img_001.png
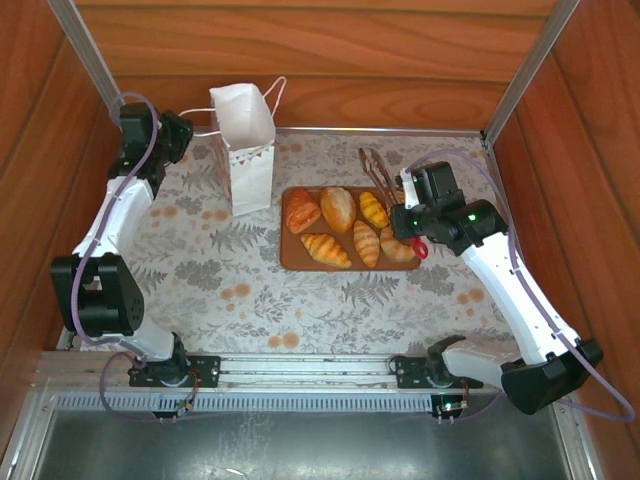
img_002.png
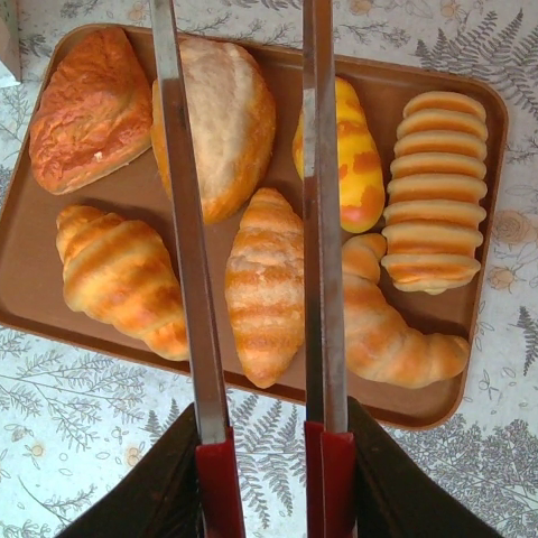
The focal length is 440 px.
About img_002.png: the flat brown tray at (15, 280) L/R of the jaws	Left
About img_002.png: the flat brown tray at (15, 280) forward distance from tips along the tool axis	24.2 cm
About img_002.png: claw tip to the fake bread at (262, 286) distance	19.1 cm
